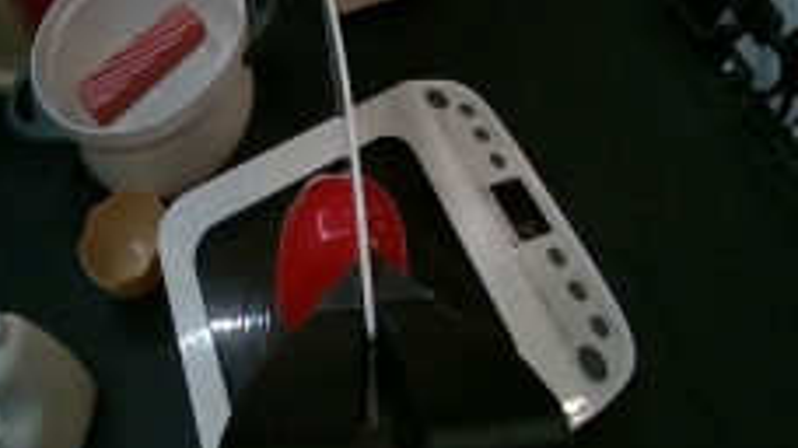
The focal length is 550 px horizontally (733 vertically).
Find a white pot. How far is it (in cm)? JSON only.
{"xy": [183, 141], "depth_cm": 25.2}
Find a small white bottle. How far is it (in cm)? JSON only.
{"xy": [26, 404], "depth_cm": 19.5}
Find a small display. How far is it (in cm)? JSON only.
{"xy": [519, 208], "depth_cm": 23.3}
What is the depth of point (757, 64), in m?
0.285
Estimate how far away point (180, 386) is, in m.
0.235
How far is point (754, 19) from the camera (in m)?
0.273
